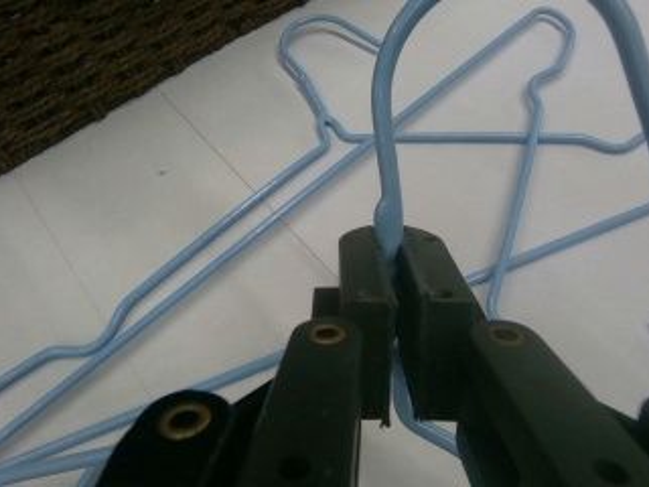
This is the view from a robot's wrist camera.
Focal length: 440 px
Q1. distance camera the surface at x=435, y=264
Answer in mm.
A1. 91 mm

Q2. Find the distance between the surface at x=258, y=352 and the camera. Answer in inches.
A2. 7.5 in

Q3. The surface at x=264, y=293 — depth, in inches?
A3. 8.0 in

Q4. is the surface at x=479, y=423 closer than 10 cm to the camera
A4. yes

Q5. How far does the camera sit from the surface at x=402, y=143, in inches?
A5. 9.4 in

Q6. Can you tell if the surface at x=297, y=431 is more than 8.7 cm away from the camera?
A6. no

